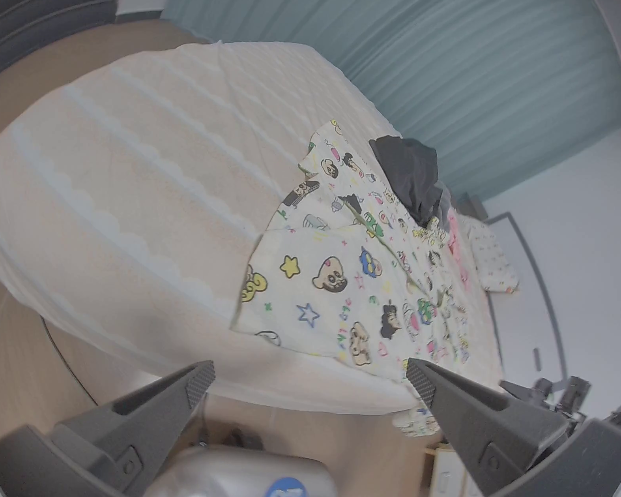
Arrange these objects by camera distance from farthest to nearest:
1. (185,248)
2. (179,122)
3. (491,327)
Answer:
(491,327) → (179,122) → (185,248)

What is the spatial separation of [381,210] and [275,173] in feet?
0.784

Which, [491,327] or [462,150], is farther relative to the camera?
[462,150]

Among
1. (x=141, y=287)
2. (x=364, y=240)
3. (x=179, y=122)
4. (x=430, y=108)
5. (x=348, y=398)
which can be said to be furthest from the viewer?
(x=430, y=108)

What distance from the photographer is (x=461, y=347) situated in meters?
0.386

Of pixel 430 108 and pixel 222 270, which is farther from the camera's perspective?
pixel 430 108

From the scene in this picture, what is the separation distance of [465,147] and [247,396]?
2125 millimetres

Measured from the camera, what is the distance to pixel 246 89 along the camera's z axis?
30.6 cm

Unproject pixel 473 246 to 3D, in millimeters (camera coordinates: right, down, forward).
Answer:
(1195, -33, 1266)

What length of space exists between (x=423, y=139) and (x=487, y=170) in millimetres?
738

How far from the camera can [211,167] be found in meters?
0.196

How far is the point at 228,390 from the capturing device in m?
0.174

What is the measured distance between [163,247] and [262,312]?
0.096 metres

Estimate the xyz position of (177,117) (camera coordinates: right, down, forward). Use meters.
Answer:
(-0.153, -0.155, 0.191)

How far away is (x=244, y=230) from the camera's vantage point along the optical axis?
191 mm

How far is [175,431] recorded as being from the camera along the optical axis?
0.050 meters

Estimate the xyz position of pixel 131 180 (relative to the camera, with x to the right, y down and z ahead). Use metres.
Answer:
(-0.151, -0.061, 0.135)

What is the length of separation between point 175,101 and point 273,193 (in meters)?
0.179

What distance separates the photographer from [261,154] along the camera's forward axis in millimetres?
256

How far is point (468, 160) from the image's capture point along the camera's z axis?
148.4 cm

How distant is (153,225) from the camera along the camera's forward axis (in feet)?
0.450

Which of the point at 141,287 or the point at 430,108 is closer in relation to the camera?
the point at 141,287

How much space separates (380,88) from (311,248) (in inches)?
64.56
